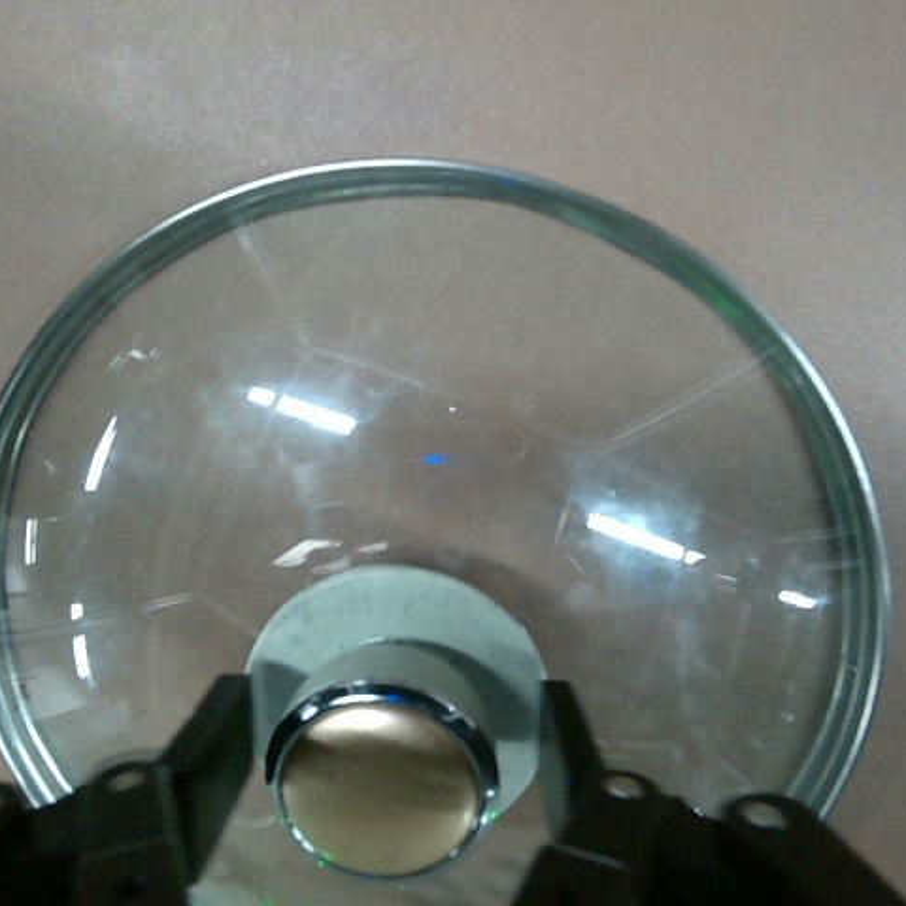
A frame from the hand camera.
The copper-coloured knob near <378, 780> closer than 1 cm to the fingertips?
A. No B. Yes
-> A.
